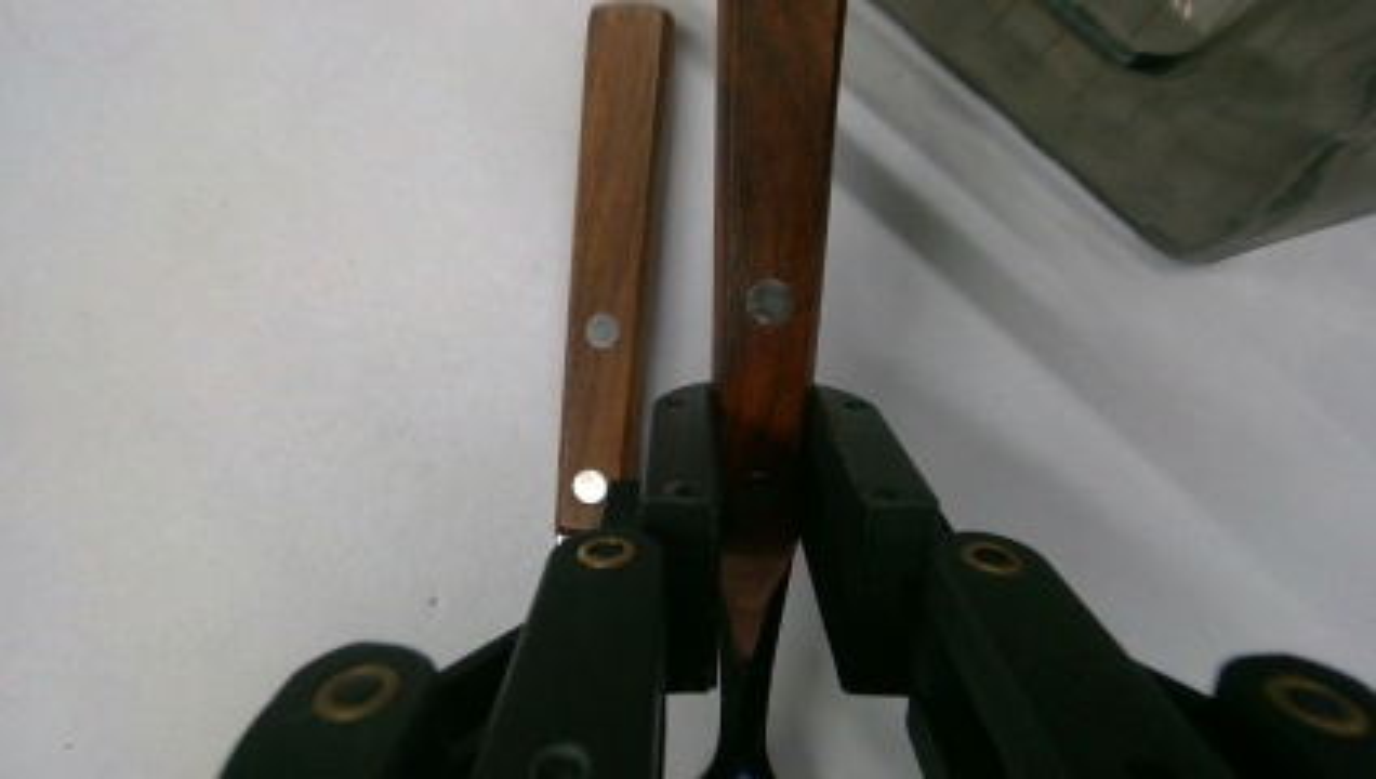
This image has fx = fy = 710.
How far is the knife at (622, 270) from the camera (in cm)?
12.9
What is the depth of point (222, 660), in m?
0.134
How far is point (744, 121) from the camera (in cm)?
7.9
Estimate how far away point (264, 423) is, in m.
0.136
